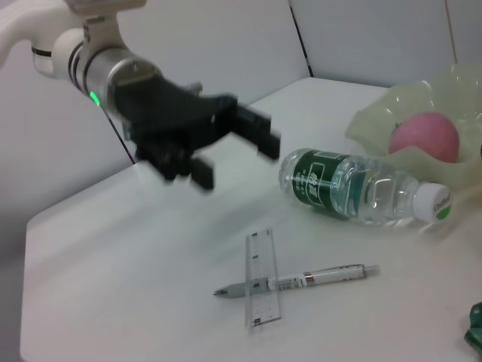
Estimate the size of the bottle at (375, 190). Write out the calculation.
True size ~ 17.9 cm
Edge pixels: (279, 173), (451, 204)
Size in pixels = sqrt((451 - 279)**2 + (204 - 173)**2) = 175 px
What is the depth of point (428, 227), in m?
0.41
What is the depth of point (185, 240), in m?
0.54
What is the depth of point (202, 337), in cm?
39.0
